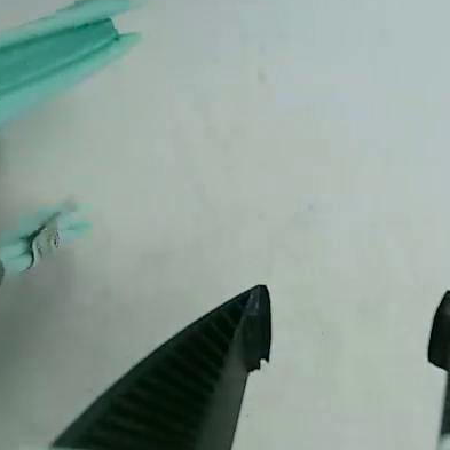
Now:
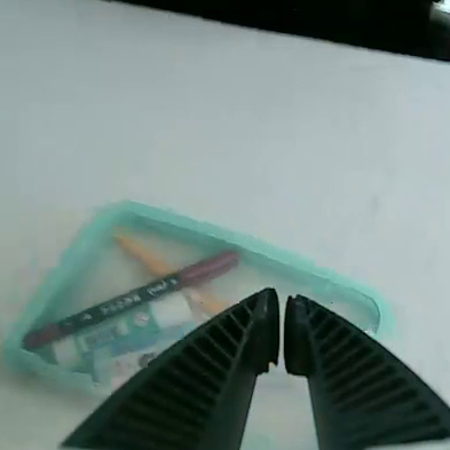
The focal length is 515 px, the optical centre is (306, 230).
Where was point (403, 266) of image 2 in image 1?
[325, 167]
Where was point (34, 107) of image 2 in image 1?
out of view
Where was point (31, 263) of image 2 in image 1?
out of view
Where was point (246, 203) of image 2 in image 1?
[115, 136]
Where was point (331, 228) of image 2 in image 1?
[228, 142]
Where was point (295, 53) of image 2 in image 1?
out of view
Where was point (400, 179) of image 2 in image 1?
[301, 61]
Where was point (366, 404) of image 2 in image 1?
on the gripper
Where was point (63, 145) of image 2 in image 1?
out of view
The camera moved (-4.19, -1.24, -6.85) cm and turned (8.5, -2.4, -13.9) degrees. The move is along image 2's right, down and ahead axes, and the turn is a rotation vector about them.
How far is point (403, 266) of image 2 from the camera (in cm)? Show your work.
Same point in image 1: (325, 167)
Lens distortion: small
Corrected for the turn = (325, 167) rotated by (-8.5, 2.4, 13.9) degrees = (352, 252)
Disparity in x = 352 - 403 = -51 px
Pixels from centre = 352 - 306 = 46 px
Depth = (focal length × move right - pixels from centre × move ahead) / disparity = (515 × (-4.19) - 46 × (-6.85)) / (-51) = (-2157.85 - (-315.1)) / (-51) = -1842.75 / (-51) = 36.1 cm
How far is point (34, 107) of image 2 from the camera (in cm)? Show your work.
Same point in image 1: out of view, so can't triangulate
Depth by eye ≈ 39.5 cm
